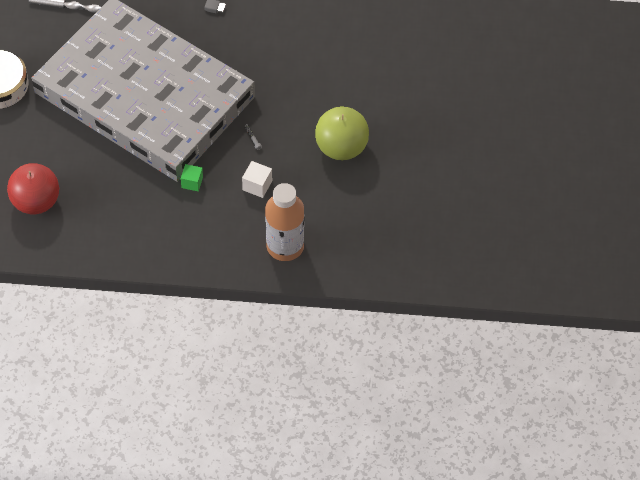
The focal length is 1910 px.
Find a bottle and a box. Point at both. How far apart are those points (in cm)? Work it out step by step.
Bottle: pixel (284, 223), depth: about 250.9 cm
Box: pixel (144, 88), depth: about 269.0 cm
Difference in the image plane: about 27.7 cm
Depth difference = 269.0 - 250.9 = 18.1 cm
Total distance = sqrt(difference in the image plane^2 + depth difference^2) = sqrt(27.7^2 + 18.1^2) = 33.1 cm
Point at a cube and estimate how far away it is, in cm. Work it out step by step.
Location: (257, 179)
Edge pixels: (251, 193), (262, 165)
Span in pixels = sqrt((262 - 251)^2 + (193 - 165)^2) = 30 px
Real span: about 4.2 cm
Distance from the camera = focal length * real span / span in pixels = 1910 * 4.2 / 30 = 267.4 cm
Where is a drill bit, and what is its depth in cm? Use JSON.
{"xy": [66, 4], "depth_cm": 280.2}
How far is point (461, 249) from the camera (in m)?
2.60
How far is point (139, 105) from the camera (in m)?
2.67
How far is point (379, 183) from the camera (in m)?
2.65
